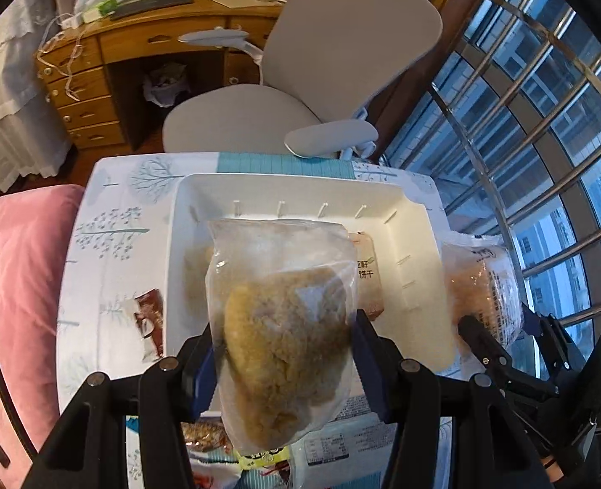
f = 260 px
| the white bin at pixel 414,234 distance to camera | 0.347m |
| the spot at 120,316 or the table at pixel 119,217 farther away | The table at pixel 119,217 |
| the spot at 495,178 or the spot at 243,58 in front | The spot at 495,178 |
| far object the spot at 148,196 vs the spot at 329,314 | The spot at 148,196 |
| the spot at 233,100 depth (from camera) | 0.717m |
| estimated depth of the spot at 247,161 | 0.402m |
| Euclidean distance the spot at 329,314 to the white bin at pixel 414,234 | 0.286m |
